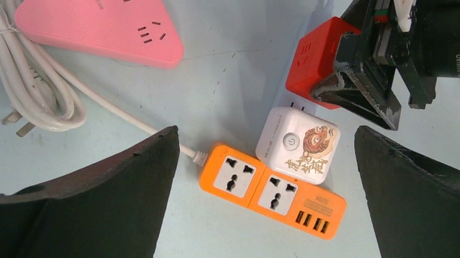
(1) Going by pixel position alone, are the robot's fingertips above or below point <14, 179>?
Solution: In the photo, the robot's fingertips are above point <14, 179>.
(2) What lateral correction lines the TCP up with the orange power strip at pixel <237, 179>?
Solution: About 1.2 in left.
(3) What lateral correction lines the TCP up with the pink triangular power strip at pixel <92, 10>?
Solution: About 6.1 in left.
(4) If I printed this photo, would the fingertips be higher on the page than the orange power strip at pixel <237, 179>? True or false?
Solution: True.
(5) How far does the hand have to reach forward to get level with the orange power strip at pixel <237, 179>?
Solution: 1.9 in or so.
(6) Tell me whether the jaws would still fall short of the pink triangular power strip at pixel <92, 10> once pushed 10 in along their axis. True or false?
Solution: false
